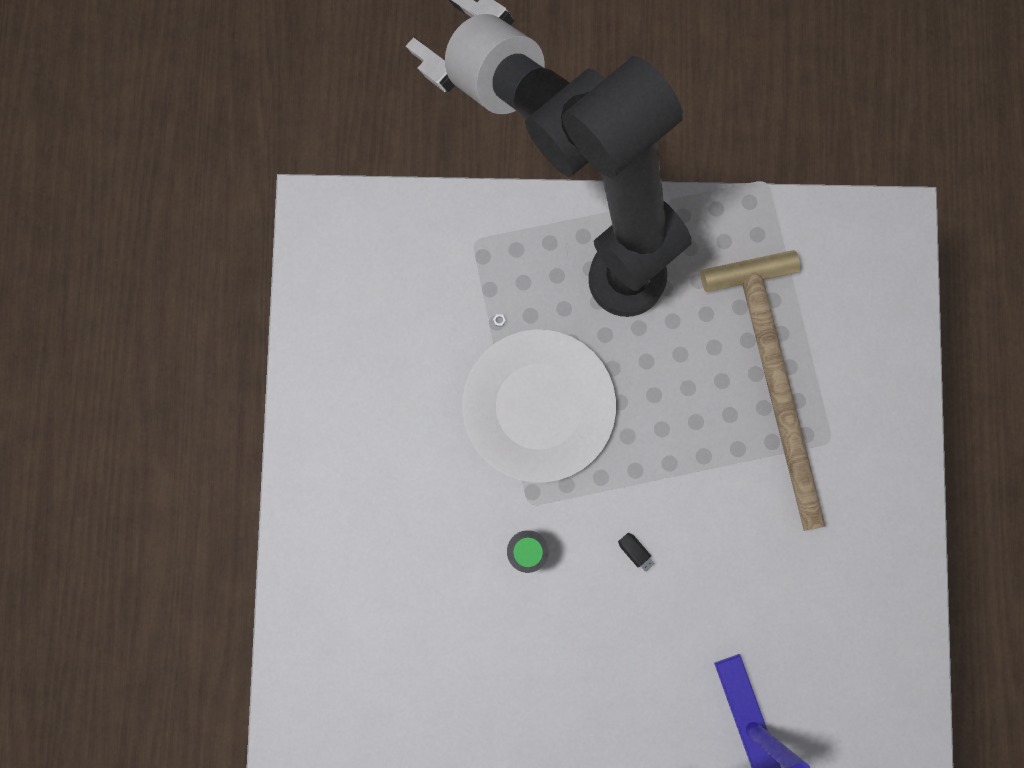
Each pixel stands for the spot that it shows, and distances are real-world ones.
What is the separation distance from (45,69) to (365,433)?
1.331m

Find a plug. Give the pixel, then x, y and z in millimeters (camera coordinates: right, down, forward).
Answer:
[636, 551], at (140, 189, 1242)

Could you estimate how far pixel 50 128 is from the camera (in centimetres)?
213.5

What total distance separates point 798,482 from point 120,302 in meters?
1.389

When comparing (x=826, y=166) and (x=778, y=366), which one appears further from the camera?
(x=826, y=166)

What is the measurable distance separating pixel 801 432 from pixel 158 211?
54.35 inches

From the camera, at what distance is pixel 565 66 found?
7.040 ft

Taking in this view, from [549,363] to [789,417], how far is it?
0.278m

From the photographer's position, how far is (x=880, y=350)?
1.280 metres

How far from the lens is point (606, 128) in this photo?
87.3 cm

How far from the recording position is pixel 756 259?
4.172 ft

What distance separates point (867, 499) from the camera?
1258 millimetres

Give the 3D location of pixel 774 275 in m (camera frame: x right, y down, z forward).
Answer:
(0.303, -0.125, 1.272)

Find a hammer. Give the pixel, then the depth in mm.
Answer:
(774, 367), 1251 mm

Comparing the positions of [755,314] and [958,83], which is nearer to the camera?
[755,314]

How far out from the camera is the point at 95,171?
6.966 feet

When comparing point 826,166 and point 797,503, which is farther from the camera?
point 826,166

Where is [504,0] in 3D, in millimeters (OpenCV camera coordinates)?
(-15, -753, 2164)

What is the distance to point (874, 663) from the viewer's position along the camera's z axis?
4.050 feet
